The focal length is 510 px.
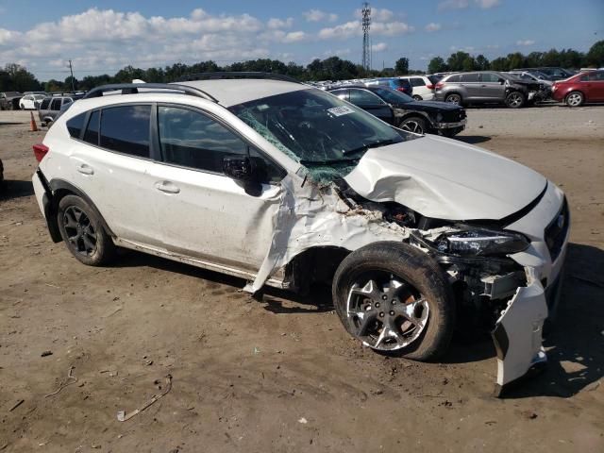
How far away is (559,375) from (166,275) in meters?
3.58

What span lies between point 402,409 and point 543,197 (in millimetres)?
1826

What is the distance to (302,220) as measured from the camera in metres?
3.66

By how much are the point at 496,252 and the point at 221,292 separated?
99.6 inches

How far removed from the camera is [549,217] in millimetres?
3420

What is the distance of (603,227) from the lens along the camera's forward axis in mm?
5668

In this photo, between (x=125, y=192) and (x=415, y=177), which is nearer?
(x=415, y=177)

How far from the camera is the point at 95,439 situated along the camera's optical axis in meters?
2.92

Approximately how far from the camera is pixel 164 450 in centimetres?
279

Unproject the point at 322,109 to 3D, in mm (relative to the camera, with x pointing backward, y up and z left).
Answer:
(-4539, 1040, -180)

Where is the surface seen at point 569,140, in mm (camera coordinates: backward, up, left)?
(-12211, 2057, -6374)

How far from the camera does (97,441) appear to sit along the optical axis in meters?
2.91

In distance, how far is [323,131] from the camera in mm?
4223

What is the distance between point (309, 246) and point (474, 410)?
1.48 meters

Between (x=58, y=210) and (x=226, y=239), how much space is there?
240cm

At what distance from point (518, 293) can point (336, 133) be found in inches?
81.7

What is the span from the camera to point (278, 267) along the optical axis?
12.4ft

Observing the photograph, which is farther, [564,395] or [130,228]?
[130,228]

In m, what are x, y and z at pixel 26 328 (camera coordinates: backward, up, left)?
(-4.27, -0.85, 2.29)

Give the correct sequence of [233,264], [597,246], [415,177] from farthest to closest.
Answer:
[597,246]
[233,264]
[415,177]

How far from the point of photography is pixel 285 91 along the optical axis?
15.2 feet

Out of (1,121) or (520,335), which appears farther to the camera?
(1,121)

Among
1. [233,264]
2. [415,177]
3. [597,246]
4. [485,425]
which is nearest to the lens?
[485,425]
